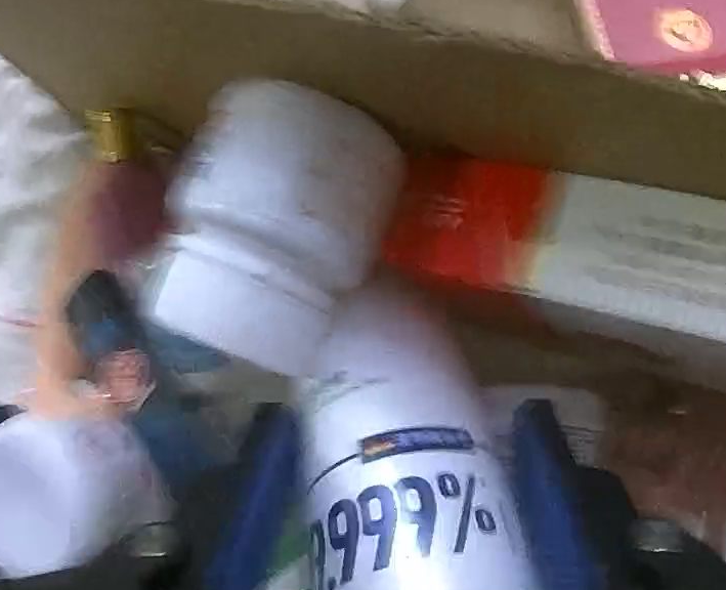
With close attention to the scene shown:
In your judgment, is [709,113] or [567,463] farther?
[567,463]

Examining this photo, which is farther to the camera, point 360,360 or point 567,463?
point 360,360

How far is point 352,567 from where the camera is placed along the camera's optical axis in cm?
9.6

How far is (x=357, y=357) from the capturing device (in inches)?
4.60

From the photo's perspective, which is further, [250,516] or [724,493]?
[724,493]

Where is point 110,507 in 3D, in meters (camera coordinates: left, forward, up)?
(0.056, 0.125, -0.047)

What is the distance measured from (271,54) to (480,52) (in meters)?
0.042

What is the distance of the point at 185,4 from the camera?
0.095 meters

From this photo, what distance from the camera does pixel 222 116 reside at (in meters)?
0.117

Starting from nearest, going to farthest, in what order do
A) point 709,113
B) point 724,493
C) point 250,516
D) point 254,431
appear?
1. point 709,113
2. point 250,516
3. point 254,431
4. point 724,493

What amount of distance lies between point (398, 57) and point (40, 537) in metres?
0.117

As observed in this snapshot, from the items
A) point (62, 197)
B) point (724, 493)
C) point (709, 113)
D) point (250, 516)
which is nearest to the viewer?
point (709, 113)

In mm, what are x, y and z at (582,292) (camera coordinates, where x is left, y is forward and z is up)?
(-35, 98, 0)

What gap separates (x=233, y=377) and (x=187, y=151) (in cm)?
8.3

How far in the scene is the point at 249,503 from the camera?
0.300 feet

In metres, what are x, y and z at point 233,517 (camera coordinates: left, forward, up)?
(0.019, 0.088, -0.033)

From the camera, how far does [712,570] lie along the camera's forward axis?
0.069 metres

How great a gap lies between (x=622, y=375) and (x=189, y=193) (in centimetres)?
10.0

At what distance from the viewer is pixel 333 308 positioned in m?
0.120

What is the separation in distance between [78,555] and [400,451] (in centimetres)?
7.5

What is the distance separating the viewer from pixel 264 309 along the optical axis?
0.359ft

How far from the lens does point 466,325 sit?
5.50 inches
